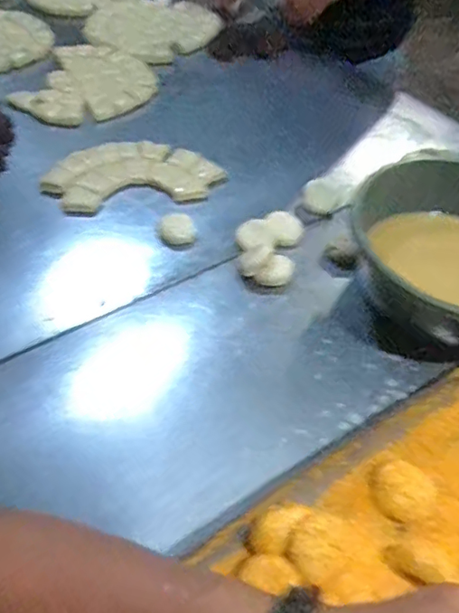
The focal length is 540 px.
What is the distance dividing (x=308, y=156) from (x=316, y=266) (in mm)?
500

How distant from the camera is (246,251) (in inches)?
31.77

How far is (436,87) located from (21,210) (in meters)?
1.07

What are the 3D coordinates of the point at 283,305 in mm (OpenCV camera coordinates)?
(76, -2, 759)

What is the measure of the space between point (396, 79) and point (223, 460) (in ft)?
3.67

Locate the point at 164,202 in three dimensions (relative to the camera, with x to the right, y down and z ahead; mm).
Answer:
(-107, -171, 875)

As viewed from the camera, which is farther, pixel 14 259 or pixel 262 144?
pixel 262 144

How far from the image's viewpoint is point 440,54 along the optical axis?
1.30m

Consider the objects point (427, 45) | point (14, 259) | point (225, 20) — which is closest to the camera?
point (14, 259)

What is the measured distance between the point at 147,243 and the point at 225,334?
0.21 meters

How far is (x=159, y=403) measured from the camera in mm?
667

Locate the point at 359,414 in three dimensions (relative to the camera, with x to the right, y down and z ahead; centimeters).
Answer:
(15.4, 12.8, 64.9)

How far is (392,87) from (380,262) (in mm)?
826

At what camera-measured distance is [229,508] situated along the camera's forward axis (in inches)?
23.04

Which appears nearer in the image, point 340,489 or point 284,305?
point 340,489

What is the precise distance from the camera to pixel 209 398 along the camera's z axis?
662mm

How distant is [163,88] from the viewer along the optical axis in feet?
3.75

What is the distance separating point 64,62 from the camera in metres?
1.17

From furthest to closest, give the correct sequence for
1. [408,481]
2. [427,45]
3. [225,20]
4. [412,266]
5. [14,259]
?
[225,20], [427,45], [14,259], [412,266], [408,481]

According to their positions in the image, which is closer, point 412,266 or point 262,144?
point 412,266

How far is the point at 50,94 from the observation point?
104.4 centimetres

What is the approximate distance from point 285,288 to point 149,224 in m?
0.25

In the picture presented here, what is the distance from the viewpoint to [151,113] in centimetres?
112.5
